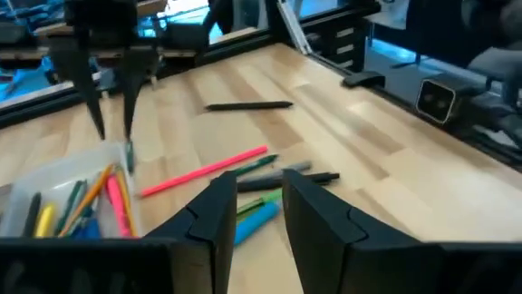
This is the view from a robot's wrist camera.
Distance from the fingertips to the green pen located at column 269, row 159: 251 mm.
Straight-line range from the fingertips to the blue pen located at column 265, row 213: 186 mm.
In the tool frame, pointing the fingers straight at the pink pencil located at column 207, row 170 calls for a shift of 44 mm to the left and 111 mm down.
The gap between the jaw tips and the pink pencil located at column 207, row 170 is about 259 mm.
